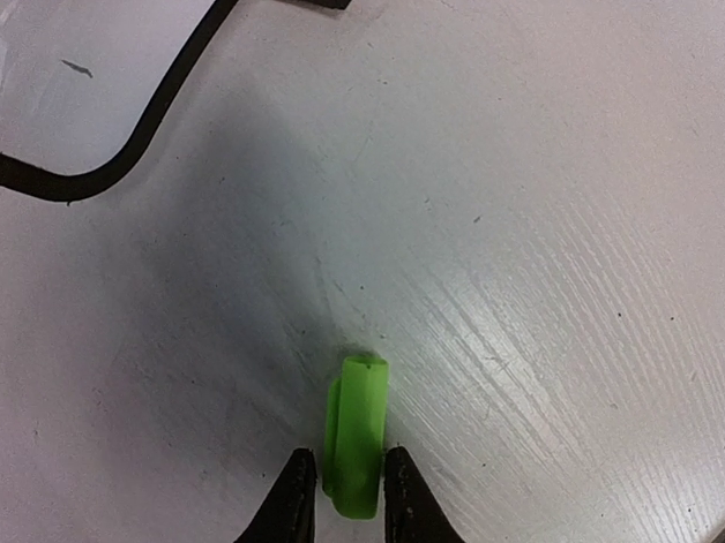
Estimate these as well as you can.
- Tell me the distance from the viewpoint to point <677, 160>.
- 97 millimeters
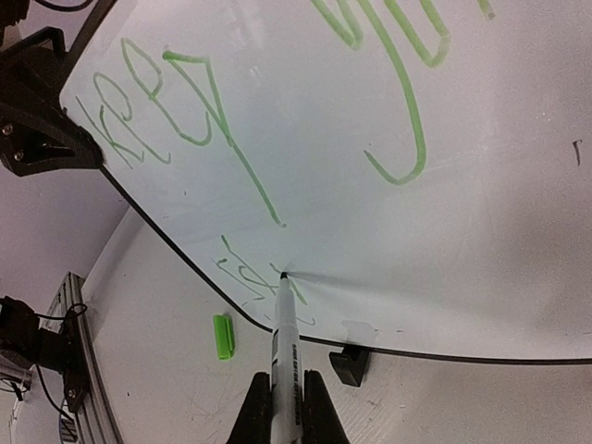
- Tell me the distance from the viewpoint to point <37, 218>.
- 472 millimeters
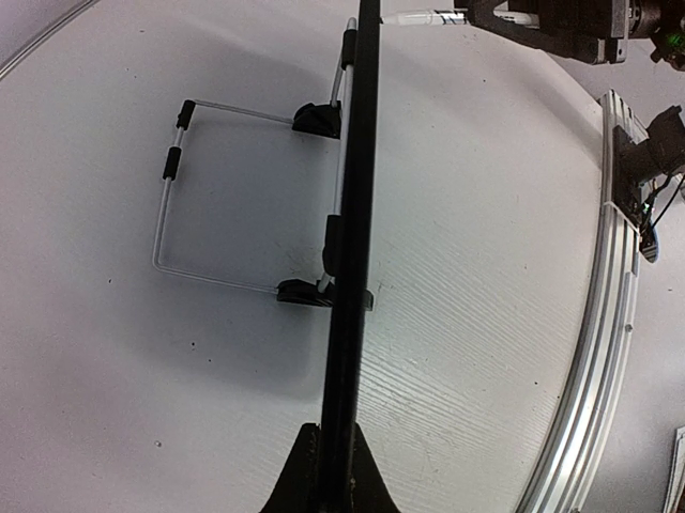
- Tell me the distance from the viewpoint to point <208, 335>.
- 253 millimeters
